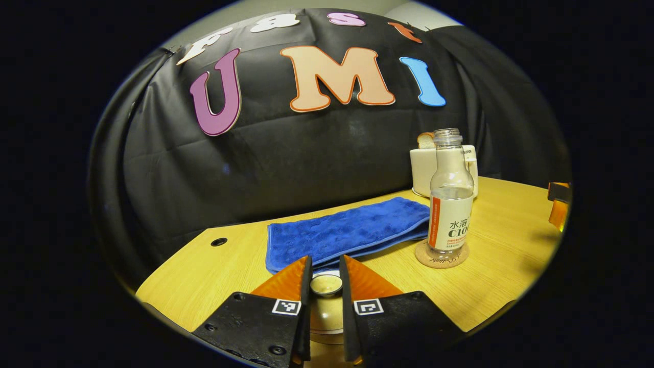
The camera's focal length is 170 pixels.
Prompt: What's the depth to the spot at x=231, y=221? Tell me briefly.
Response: The range from the camera to the spot at x=231, y=221 is 483mm.

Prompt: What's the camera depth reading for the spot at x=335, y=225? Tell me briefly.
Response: Along the camera's viewing axis, the spot at x=335, y=225 is 302mm out.

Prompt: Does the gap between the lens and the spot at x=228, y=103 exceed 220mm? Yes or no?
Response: yes

